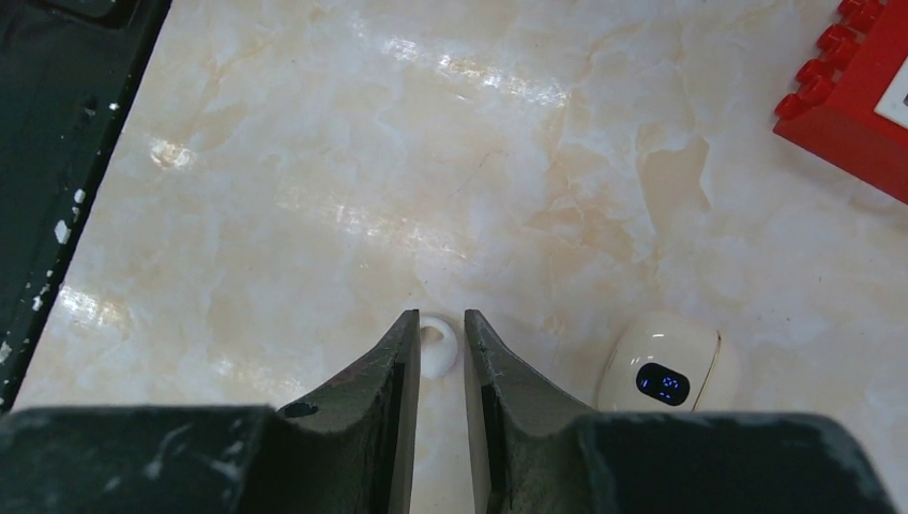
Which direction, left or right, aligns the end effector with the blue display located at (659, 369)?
right

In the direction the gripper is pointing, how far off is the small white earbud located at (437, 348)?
18 mm

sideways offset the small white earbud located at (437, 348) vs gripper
left by 3 mm

